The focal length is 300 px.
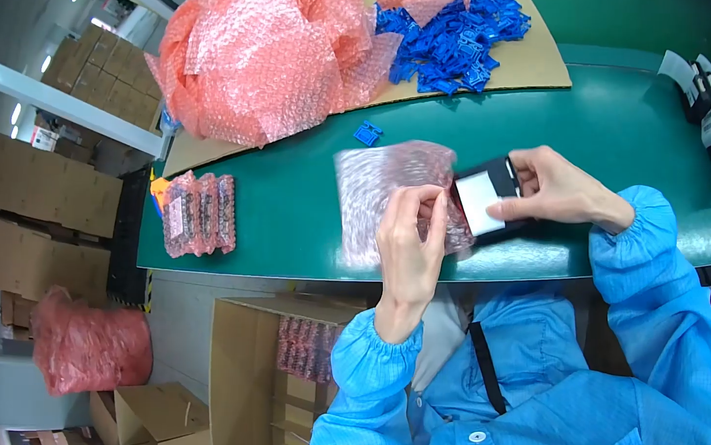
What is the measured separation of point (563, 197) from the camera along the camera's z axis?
21.8 cm

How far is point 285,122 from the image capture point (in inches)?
17.09

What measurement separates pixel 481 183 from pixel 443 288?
1.247ft

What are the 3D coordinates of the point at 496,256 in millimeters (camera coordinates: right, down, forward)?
(164, 38, 324)

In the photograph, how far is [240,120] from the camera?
444 mm

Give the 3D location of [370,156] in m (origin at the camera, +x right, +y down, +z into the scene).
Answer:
(0.018, -0.080, 0.364)

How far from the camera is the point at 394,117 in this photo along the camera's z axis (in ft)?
1.373

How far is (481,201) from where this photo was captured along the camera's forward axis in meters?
0.281

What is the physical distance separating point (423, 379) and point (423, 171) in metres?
0.391

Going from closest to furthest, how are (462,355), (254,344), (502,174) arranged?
(502,174), (462,355), (254,344)

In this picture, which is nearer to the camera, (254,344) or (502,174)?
(502,174)

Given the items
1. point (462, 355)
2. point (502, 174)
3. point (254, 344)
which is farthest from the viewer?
point (254, 344)

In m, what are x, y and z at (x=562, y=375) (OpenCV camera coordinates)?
(0.339, 0.244, 0.358)

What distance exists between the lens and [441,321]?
21.96 inches

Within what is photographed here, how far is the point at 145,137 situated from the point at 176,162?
13.6 cm

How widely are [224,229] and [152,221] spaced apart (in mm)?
334

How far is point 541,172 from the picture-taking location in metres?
0.239

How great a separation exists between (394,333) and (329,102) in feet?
1.118

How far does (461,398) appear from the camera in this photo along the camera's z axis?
1.396 feet

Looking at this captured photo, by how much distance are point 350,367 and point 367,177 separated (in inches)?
8.62

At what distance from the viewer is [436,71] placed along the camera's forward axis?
377 millimetres
